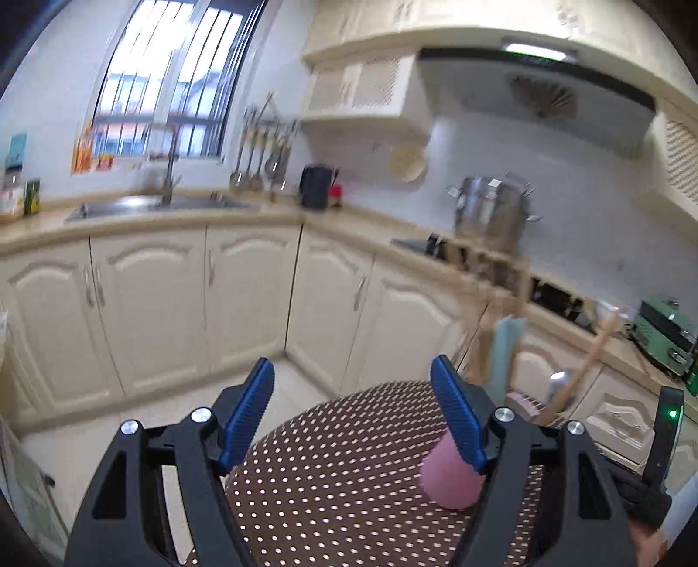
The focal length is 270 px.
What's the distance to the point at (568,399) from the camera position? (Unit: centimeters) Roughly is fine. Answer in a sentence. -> The point at (568,399) sits 16 cm from the camera.
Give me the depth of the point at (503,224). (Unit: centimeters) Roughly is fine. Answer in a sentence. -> The range from the camera to the point at (503,224) is 81 cm.
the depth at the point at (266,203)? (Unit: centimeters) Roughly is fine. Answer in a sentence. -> Looking through the camera, the point at (266,203) is about 125 cm away.
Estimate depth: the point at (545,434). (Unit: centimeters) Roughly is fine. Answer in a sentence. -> The point at (545,434) is at a depth of 6 cm.
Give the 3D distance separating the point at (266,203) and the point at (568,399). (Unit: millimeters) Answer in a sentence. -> The point at (266,203) and the point at (568,399) are 1359 mm apart.
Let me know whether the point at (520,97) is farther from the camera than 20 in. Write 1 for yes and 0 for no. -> 1
